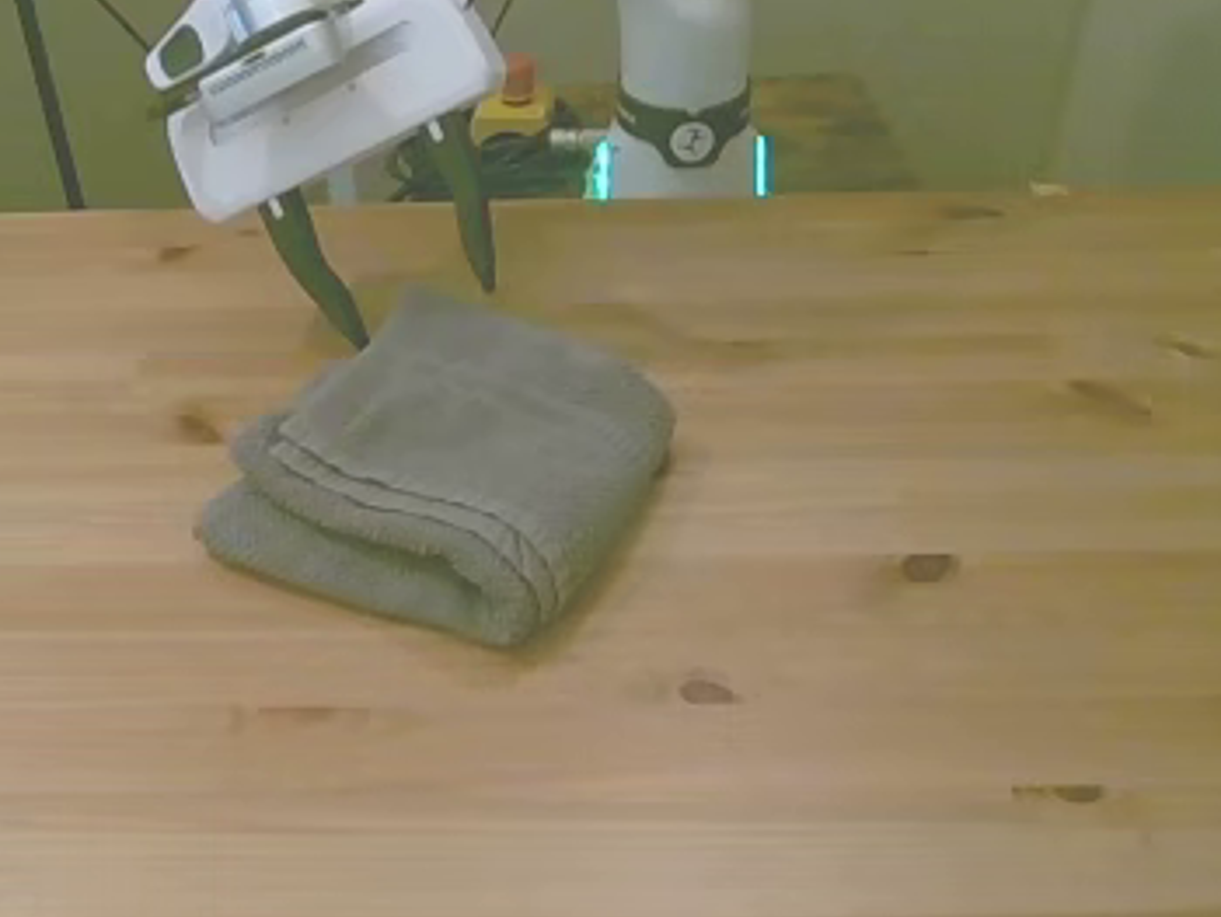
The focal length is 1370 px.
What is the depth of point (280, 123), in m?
0.78
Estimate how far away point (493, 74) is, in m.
0.75
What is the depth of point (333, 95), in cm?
76.4
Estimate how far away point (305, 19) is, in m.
0.75
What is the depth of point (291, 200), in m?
0.79
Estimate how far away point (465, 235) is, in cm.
76.2
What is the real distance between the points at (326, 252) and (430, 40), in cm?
14.5
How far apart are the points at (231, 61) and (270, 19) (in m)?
0.04
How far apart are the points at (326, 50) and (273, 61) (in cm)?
3.0
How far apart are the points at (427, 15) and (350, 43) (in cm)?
4.9
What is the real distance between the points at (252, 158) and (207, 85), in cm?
4.8
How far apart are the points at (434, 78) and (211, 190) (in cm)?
15.3
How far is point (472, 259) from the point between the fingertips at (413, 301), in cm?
5.0
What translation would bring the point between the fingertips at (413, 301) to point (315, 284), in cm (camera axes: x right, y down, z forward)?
-5.7, -1.0, 0.5
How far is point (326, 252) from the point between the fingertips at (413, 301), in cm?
6.1
